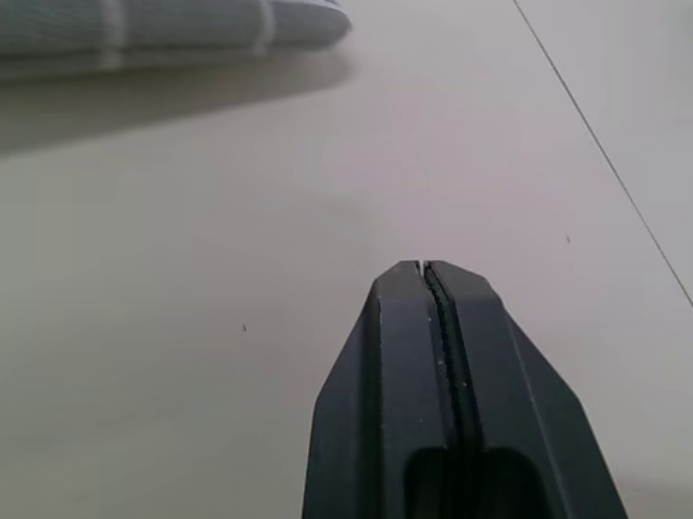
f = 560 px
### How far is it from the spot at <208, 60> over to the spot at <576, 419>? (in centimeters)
12 cm

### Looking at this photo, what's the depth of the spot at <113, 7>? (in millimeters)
117 mm

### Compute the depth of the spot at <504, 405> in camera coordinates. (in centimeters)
6 cm

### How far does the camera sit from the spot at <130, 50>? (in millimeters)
124 mm

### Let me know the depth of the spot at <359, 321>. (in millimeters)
77 mm

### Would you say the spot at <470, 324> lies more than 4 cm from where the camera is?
Yep

